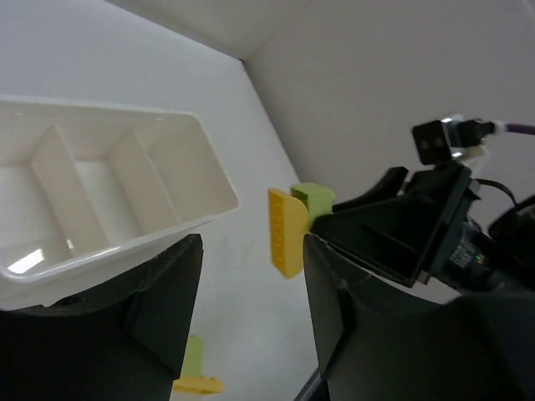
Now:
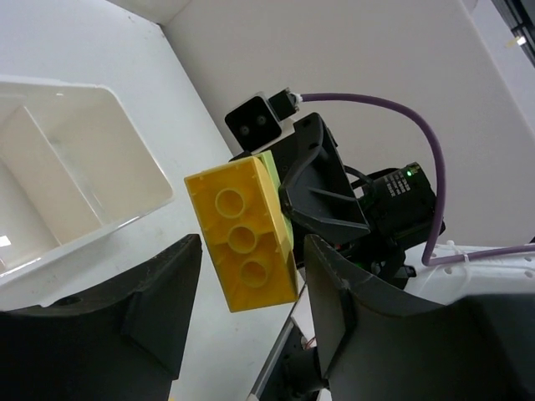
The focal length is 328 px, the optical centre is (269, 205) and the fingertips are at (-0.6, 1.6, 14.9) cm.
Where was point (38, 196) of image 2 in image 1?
[134, 197]
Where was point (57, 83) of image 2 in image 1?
[157, 110]
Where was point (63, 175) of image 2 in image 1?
[156, 181]
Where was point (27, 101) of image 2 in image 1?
[135, 124]
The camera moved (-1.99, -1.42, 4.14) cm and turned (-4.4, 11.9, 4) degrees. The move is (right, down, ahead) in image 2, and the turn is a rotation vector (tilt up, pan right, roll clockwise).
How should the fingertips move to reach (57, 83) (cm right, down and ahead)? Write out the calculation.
In image 1: (157, 110)
Lens distortion: small
Corrected for the turn = (157, 110) rotated by (4.4, -11.9, -4) degrees = (61, 82)
Disparity in x = 61 − 57 = 4 px, too small to triangulate
Depth ≈ 28.7 cm
Right of the camera ≈ -18.8 cm
Down from the camera ≈ -10.8 cm
From the fingertips = (right, down, depth) − fingertips = (-18.8, -10.8, 28.7) − (-0.6, 1.6, 14.9) = (-18.2, -12.4, 13.8) cm
Would closing now pinch that exact spot? no
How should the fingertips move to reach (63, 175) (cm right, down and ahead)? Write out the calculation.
In image 1: (156, 181)
Lens distortion: small, but the parallax is too slight for a reliable depth
Depth ≈ 28.5 cm
Right of the camera ≈ -18.1 cm
Down from the camera ≈ -2.7 cm
From the fingertips = (right, down, depth) − fingertips = (-18.1, -2.7, 28.5) − (-0.6, 1.6, 14.9) = (-17.5, -4.3, 13.6) cm
Would closing now pinch that exact spot? no
